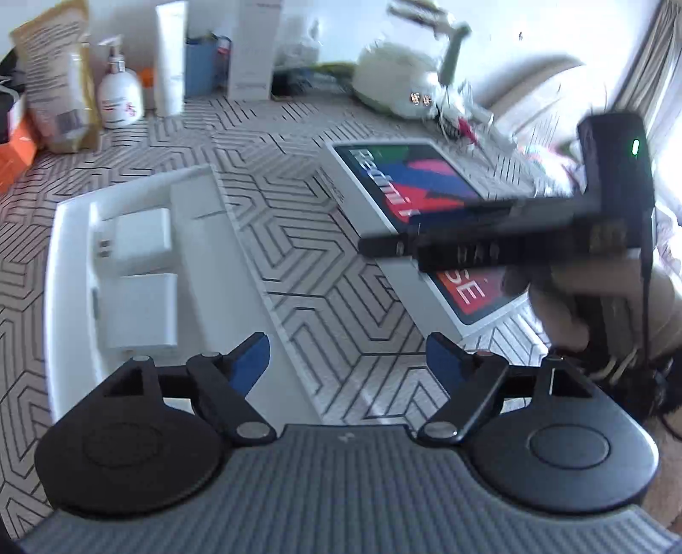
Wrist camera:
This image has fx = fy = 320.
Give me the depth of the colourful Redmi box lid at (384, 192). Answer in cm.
30.9 centimeters.
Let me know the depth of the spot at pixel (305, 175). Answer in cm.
36.2 centimeters.
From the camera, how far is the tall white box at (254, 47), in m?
0.390 meters.
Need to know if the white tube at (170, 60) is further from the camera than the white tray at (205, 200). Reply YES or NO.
YES.
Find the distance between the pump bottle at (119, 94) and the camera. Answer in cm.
31.4 centimeters.
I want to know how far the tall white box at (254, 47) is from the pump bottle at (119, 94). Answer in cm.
21.4 centimeters.
